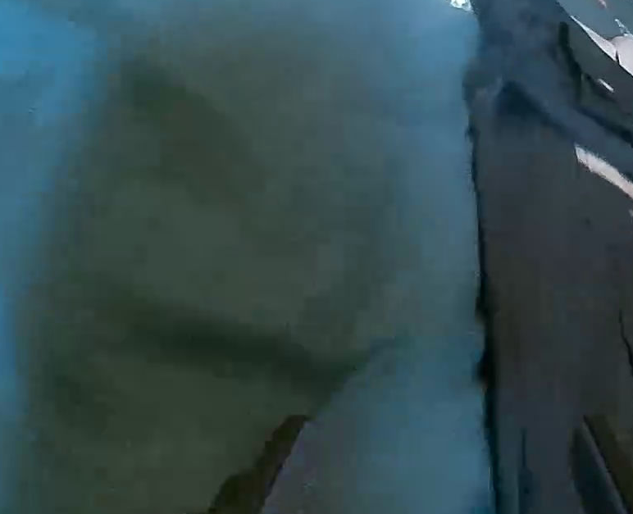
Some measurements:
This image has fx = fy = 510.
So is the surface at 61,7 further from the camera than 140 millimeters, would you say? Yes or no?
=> Yes
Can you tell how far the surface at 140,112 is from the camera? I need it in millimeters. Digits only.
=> 178
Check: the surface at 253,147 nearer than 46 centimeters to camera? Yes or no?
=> Yes
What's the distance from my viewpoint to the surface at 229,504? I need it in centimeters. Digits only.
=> 8.7
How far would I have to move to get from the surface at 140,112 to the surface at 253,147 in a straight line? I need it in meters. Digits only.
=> 0.047
